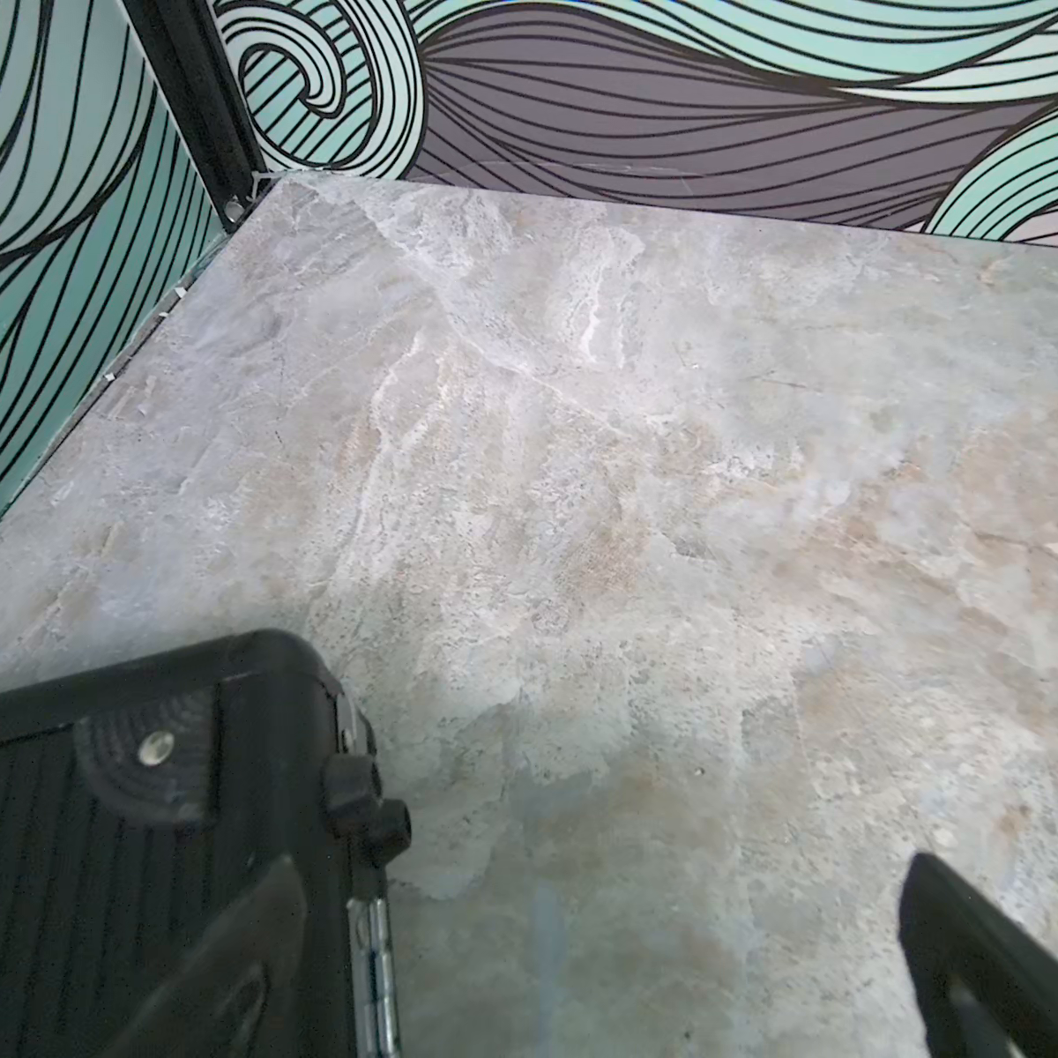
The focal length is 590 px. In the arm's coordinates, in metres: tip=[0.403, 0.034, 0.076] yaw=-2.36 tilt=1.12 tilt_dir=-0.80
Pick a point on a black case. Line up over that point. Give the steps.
Black case: pixel (29, 890)
Spot straight below the gripper: (591, 930)
Gap right in the picture ~ -0.104 m
Gap up in the picture ~ 0.000 m
Picture right, in the arm's axes = (cos(yaw), sin(yaw)) = (cos(-2.36), sin(-2.36)) = (-0.710, -0.704)
Picture up, in the arm's axes = (-sin(yaw), cos(yaw)) = (0.704, -0.710)
Move = gap right * picture right + gap up * picture up = -0.104 * (-0.710, -0.704) + 0.000 * (0.704, -0.710) = (0.074, 0.073) m
Target = tip + move = (0.403, 0.034) + (0.074, 0.073) = (0.477, 0.107) m
Distance to move = sqrt(0.074**2 + 0.073**2) = 0.104 m
Lined up already (within 0.02 m)? 0.104 >= 0.02, so no
